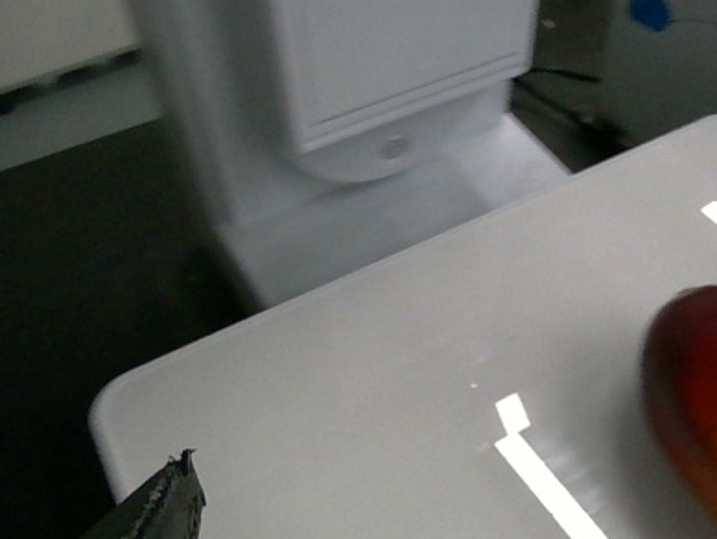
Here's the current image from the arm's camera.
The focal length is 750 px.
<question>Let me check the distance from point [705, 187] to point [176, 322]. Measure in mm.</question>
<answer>about 287 millimeters</answer>
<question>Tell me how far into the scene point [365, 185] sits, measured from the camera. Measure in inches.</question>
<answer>about 15.8 inches</answer>
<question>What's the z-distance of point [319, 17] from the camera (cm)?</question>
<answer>about 28.3 centimeters</answer>
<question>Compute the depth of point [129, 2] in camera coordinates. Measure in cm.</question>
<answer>about 34.0 centimeters</answer>
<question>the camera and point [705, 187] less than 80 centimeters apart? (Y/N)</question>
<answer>Y</answer>
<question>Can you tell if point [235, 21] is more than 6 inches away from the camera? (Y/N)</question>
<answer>Y</answer>
